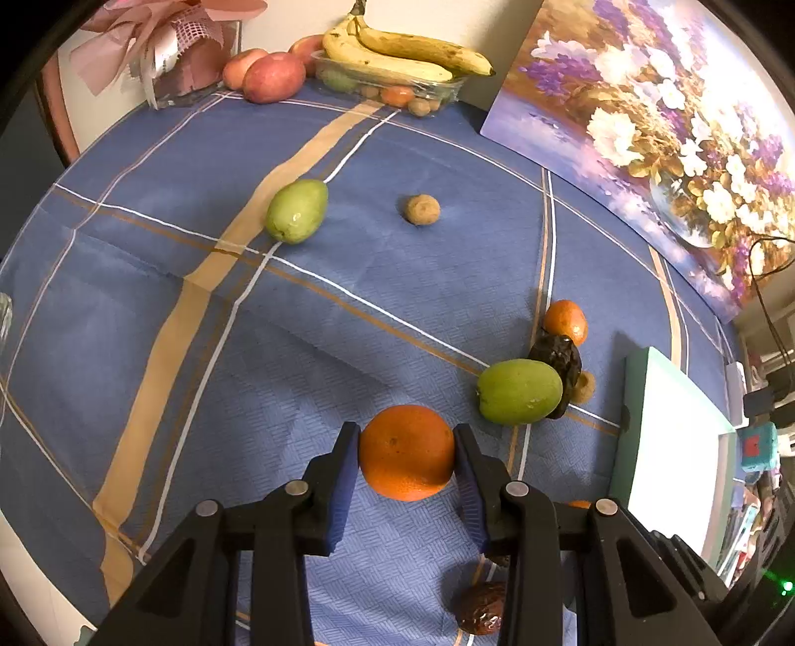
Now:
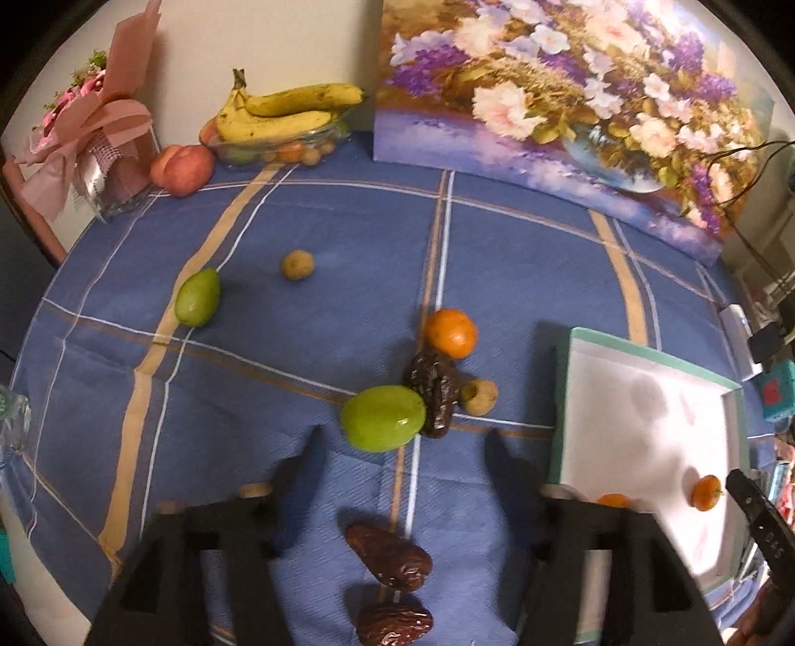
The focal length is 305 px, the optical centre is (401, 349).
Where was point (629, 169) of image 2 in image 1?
[691, 223]
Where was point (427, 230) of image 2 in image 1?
[537, 219]
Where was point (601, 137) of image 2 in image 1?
[680, 189]
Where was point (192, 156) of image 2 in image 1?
[287, 62]
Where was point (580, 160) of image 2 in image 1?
[657, 202]
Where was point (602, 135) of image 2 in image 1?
[681, 188]
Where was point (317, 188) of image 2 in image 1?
[428, 140]
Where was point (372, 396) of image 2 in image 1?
[526, 367]
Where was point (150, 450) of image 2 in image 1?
[194, 389]
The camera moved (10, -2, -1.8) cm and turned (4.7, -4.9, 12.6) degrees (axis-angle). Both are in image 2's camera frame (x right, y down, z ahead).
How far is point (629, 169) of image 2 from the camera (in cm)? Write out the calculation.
Same point in image 1: (691, 223)
Lens distortion: too large to triangulate
Depth ~ 26.0 cm
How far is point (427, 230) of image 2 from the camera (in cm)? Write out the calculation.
Same point in image 1: (537, 219)
Lens distortion: too large to triangulate
Depth ~ 27.2 cm
